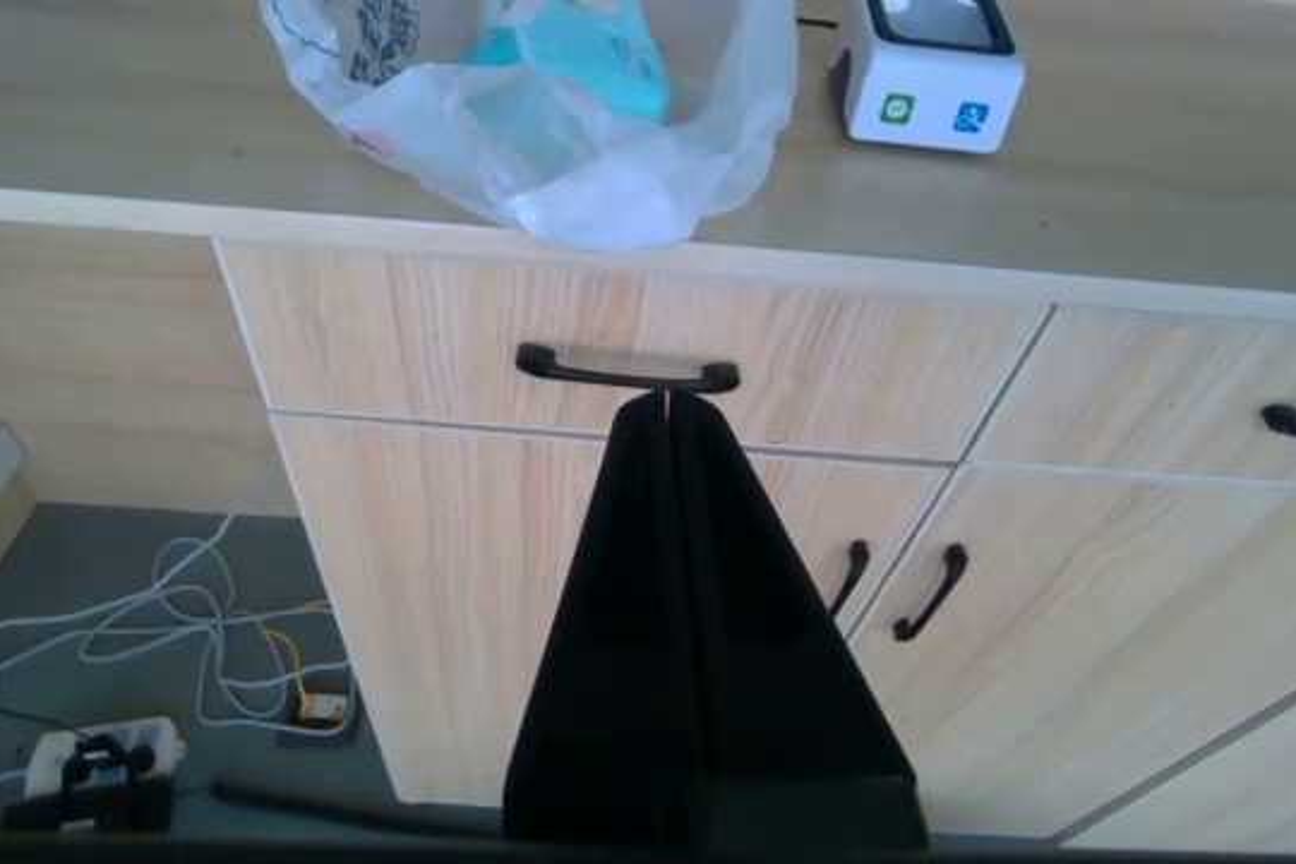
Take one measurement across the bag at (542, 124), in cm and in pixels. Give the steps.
Real span ~ 20.4 cm
Endpoints: (334, 124), (786, 124)
Apparent span = 786 - 334 = 452 px
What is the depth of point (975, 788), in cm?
92.8
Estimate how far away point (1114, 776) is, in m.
0.885
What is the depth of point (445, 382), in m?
0.480
